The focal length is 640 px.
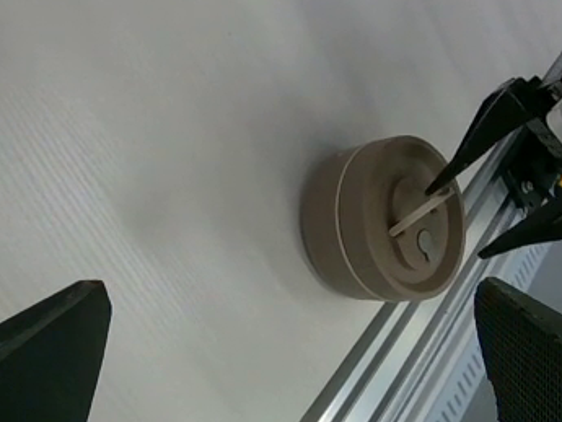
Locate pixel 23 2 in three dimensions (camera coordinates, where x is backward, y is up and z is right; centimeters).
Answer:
(-33.9, 11.1, -13.8)

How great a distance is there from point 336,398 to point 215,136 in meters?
0.206

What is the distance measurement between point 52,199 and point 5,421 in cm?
25.6

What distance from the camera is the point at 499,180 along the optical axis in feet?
2.090

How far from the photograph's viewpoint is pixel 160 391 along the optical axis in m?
0.368

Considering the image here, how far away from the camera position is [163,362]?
1.219 ft

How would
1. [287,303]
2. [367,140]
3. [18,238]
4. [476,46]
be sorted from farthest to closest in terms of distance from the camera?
[476,46] > [367,140] > [287,303] > [18,238]

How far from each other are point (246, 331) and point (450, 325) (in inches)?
8.83

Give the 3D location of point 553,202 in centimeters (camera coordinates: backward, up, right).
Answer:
(-39.8, 0.5, 17.1)

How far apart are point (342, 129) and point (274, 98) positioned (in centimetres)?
7.0

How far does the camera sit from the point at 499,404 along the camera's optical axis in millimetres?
133

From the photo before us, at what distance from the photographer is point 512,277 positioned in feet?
2.064

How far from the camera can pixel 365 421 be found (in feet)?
1.556

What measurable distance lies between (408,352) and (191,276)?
0.705 ft

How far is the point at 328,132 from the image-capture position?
0.483 metres

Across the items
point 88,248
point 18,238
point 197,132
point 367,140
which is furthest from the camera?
point 367,140

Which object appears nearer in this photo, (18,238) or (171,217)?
(18,238)

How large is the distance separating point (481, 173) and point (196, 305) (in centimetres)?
34.8

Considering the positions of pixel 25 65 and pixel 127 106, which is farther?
pixel 127 106

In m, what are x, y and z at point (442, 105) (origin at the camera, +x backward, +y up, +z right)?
(-0.586, 0.097, 0.148)

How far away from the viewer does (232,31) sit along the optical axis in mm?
431

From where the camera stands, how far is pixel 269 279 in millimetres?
430
